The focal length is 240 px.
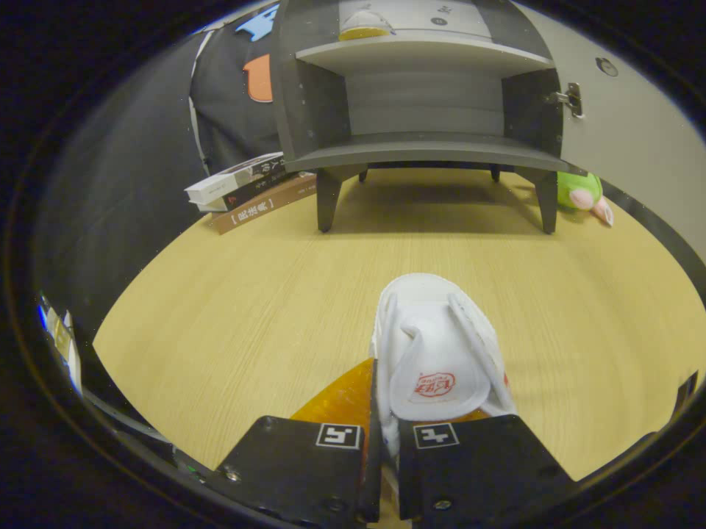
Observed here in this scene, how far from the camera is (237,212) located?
459 mm

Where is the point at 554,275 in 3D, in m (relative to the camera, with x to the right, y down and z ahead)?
(0.229, 0.011, 0.205)

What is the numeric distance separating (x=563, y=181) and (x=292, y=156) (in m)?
0.452

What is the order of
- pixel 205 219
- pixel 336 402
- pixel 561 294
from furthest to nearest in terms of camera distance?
pixel 205 219
pixel 561 294
pixel 336 402

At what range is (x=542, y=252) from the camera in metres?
0.244

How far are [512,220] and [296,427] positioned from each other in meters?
0.408

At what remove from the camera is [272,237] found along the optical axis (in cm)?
39.3

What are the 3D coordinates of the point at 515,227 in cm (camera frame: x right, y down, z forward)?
(24.7, -6.9, 30.5)

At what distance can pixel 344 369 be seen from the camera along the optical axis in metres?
0.166

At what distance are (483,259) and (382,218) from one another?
0.184 m

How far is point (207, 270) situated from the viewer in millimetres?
344

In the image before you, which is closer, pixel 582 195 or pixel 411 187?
pixel 582 195

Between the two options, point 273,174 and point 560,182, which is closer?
point 560,182

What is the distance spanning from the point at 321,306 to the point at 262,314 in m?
0.065

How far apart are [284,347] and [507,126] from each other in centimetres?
59.0

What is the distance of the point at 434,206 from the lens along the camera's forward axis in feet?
1.300

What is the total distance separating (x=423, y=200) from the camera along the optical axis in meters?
0.425

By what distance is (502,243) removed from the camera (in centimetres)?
27.5

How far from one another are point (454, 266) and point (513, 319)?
3.93 inches

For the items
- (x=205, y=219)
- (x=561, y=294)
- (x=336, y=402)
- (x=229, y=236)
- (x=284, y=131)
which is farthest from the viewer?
(x=205, y=219)

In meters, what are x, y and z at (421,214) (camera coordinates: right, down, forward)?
(0.109, -0.094, 0.375)

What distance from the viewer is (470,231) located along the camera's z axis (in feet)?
1.031
